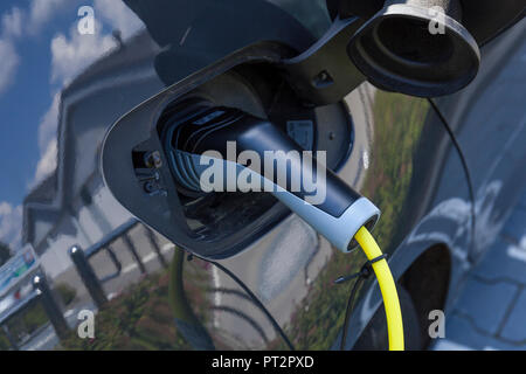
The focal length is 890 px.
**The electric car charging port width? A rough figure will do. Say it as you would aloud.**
seven inches

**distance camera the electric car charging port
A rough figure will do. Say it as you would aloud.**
thirty-three inches

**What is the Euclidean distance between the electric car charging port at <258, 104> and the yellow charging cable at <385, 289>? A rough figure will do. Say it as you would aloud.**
eight inches

